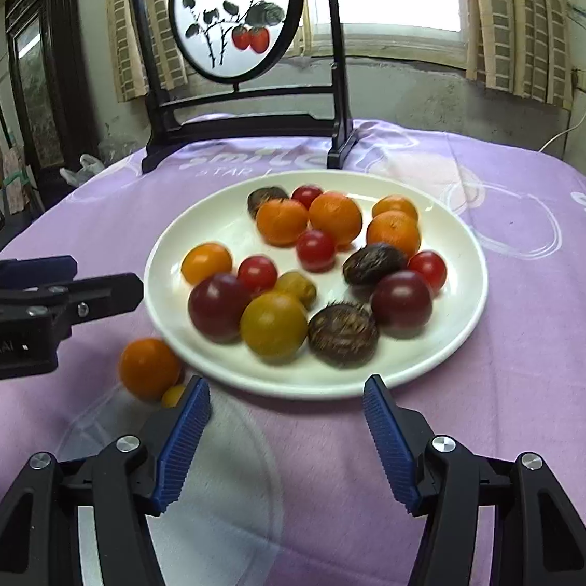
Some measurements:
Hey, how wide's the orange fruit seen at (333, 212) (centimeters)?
4.5 centimeters
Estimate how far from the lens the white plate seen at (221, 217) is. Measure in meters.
0.300 meters
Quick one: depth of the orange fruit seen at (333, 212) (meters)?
0.240 meters
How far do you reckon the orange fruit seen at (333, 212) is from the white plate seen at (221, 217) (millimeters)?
117 millimeters
